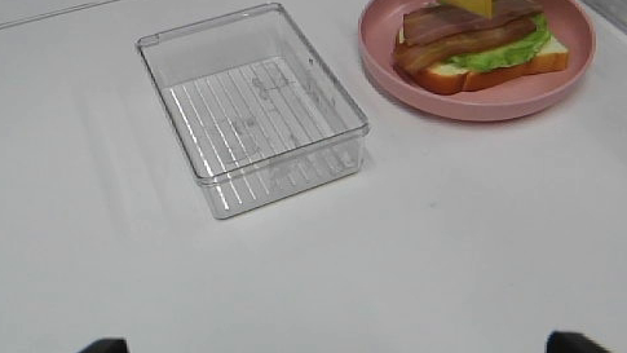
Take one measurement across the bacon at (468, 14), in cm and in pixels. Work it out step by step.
Actual size ≈ 12.3 cm
Edges: (404, 30), (533, 0)
Size in pixels = √((533 − 404)² + (30 − 0)²) = 132 px
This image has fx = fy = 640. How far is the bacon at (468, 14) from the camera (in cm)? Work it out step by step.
Depth = focal length × actual size / size in pixels = 640 × 12.3 / 132 = 59.6 cm
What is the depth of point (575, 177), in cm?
49.4
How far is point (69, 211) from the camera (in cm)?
48.5
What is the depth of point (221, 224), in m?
0.473
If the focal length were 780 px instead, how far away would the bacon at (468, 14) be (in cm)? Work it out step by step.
Depth = focal length × actual size / size in pixels = 780 × 12.3 / 132 = 72.7 cm
